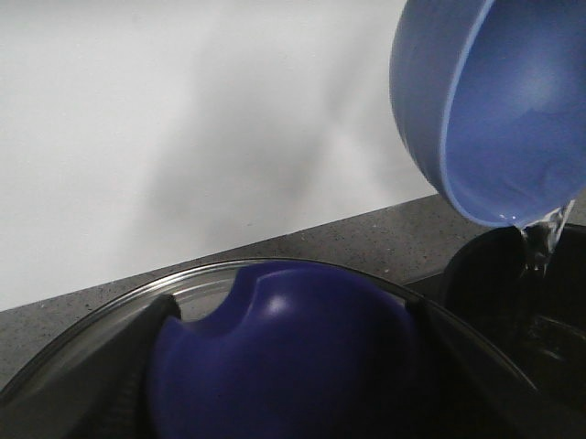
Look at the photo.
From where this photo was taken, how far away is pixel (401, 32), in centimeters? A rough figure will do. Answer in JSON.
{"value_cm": 20}
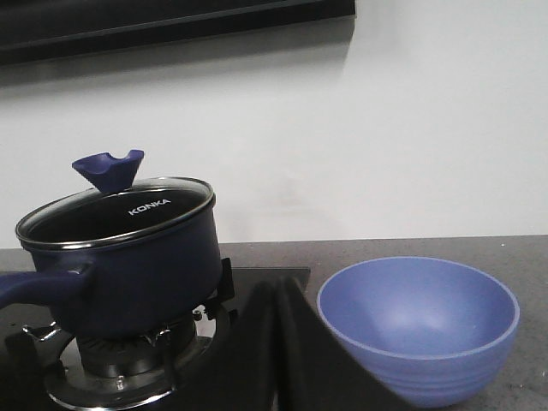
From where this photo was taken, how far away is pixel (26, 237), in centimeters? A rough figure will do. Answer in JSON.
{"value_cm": 33}
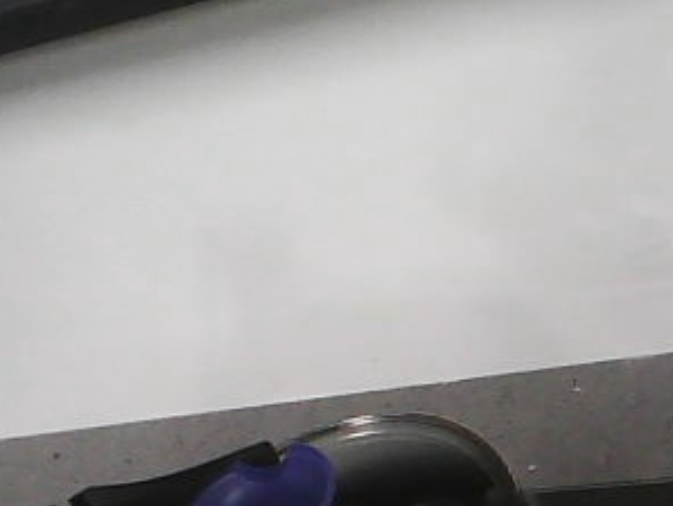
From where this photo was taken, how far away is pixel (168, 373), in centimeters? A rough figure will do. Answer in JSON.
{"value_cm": 76}
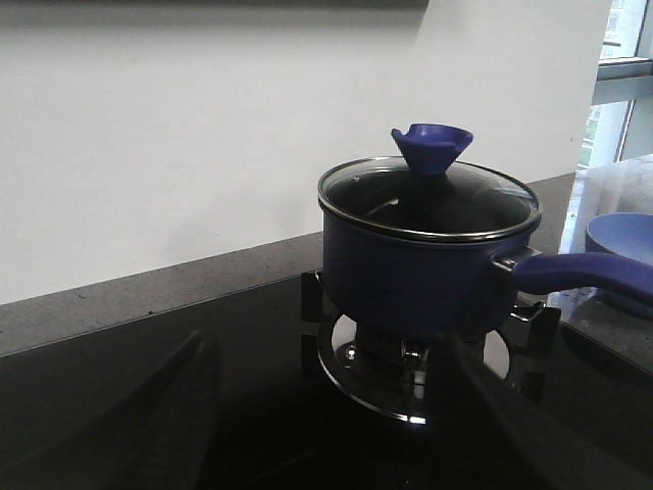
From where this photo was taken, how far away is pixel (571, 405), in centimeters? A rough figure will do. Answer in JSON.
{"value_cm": 39}
